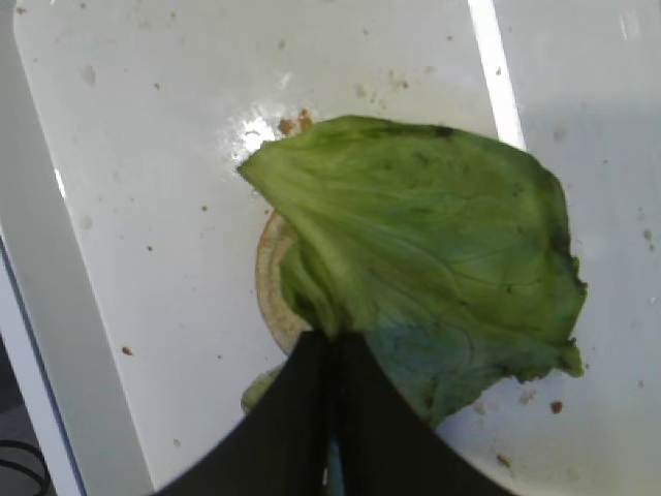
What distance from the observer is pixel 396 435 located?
75 mm

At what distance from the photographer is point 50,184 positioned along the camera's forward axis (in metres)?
0.188

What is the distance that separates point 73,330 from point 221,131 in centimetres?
9.1

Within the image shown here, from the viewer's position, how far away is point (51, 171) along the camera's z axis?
0.618 feet

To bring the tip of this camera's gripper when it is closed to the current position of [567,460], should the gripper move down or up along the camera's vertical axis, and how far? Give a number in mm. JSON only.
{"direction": "down", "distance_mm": 44}

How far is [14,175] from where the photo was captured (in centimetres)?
17.9

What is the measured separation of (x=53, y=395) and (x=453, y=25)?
0.599 ft

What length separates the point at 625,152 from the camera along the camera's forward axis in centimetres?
15.4

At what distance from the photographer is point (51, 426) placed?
0.673 ft

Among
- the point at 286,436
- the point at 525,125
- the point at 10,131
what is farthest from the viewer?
the point at 10,131

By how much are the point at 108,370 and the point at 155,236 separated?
2.23 inches

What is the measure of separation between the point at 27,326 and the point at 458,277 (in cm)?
14.7

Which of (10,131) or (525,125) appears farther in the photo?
(10,131)

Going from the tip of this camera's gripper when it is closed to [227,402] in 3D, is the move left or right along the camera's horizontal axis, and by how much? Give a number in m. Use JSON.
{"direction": "left", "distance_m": 0.040}

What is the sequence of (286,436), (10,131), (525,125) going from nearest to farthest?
(286,436), (525,125), (10,131)

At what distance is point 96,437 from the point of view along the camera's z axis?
0.187m

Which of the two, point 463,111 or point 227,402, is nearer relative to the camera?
point 463,111

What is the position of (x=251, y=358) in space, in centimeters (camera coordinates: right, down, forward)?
(-3.0, 4.7, 18.7)

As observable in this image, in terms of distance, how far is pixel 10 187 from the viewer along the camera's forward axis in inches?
6.96

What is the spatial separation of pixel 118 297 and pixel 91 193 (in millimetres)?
40

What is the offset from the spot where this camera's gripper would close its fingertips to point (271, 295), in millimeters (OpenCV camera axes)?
(-20, -12, 47)

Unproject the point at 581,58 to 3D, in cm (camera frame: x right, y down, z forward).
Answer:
(7.5, -5.2, 15.2)

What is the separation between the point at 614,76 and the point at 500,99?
3.3 cm

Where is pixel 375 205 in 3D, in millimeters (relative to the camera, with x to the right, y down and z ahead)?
(10, -6, 118)

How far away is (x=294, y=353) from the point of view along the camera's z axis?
103mm

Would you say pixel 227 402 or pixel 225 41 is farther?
pixel 227 402

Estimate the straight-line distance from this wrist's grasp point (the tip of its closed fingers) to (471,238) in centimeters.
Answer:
4.6
